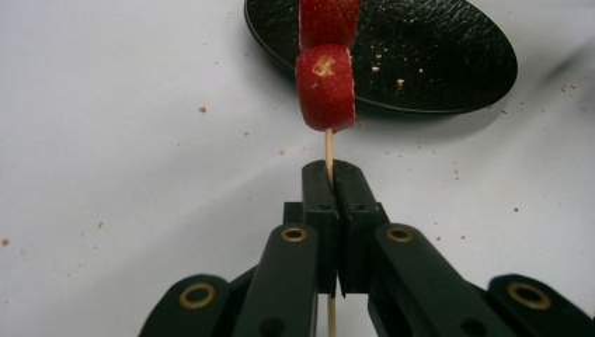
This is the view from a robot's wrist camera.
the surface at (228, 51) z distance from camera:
221 mm
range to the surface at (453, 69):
225 mm
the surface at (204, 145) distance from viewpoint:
168 mm
